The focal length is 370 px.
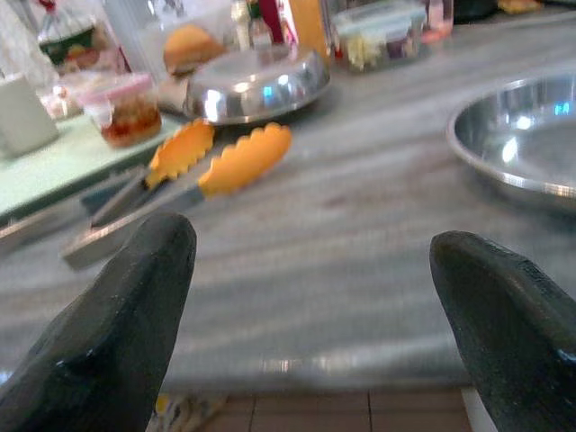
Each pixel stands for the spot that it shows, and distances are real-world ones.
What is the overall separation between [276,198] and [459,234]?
170mm

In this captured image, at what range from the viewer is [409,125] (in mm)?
296

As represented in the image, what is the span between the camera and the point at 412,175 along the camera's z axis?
238 millimetres

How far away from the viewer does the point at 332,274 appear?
18.4 cm

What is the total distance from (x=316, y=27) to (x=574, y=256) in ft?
1.28

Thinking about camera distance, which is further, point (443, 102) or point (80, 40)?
point (80, 40)

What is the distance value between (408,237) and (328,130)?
16.2cm

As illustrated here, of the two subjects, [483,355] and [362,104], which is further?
[362,104]

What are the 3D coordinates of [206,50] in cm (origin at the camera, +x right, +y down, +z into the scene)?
(-11.2, -22.4, 48.7)

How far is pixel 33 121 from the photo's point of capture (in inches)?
18.05

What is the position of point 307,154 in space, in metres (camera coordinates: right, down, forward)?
(0.015, -0.051, 0.297)

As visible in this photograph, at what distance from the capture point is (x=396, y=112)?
0.33m

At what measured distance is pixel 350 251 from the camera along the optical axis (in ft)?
0.64

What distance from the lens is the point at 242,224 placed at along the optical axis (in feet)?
0.78

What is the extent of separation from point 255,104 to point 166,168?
10.8 centimetres

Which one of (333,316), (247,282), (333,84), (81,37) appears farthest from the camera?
(81,37)

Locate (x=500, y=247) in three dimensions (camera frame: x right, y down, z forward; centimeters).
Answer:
(4.8, 0.7, 8.2)

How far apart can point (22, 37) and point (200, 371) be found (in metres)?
0.85

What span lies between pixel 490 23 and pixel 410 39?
0.14 meters

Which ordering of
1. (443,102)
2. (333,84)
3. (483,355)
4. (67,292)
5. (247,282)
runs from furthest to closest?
1. (333,84)
2. (443,102)
3. (67,292)
4. (247,282)
5. (483,355)

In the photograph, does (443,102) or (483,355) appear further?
(443,102)

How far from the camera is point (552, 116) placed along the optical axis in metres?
0.23

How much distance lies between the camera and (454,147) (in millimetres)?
204
